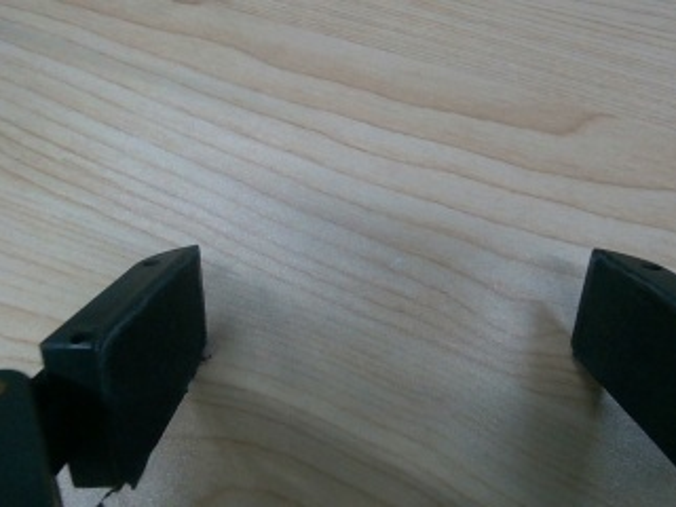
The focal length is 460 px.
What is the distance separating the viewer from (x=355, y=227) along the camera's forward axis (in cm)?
11.4

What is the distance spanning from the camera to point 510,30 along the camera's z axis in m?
0.147

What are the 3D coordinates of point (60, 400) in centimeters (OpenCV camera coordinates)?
(-3.7, 1.9, 6.1)

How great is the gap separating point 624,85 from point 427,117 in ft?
0.201

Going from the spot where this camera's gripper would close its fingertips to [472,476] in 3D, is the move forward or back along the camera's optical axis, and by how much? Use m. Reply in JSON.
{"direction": "back", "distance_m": 0.025}

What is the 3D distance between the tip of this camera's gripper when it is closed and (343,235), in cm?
1.4

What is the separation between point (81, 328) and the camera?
6.2 cm

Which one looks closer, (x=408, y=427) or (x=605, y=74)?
(x=408, y=427)

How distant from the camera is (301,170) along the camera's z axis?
0.122 metres

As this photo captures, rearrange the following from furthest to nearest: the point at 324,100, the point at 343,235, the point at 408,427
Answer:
the point at 324,100 > the point at 343,235 > the point at 408,427

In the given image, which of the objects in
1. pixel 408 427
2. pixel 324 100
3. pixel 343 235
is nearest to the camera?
pixel 408 427

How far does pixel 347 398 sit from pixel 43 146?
0.353 feet

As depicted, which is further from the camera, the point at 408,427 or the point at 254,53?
the point at 254,53

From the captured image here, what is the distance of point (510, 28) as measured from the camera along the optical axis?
148 millimetres

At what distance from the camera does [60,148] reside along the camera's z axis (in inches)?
5.00

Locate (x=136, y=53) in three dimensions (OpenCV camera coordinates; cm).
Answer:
(-6.3, -6.3, 14.4)

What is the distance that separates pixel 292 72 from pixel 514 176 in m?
0.072

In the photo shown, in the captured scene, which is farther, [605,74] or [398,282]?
[605,74]

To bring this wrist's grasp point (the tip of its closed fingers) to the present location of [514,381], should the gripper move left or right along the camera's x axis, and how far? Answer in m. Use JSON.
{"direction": "right", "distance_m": 0.027}

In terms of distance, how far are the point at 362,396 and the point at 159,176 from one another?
77 millimetres

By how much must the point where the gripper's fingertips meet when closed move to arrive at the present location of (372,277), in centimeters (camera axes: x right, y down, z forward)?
(-0.2, -0.1, -0.5)

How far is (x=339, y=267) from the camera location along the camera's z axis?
109mm

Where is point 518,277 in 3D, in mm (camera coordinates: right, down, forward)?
(42, 6, 106)

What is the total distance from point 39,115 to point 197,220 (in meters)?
0.063

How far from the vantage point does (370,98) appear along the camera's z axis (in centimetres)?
13.4

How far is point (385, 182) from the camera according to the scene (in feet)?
0.392

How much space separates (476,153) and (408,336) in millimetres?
56
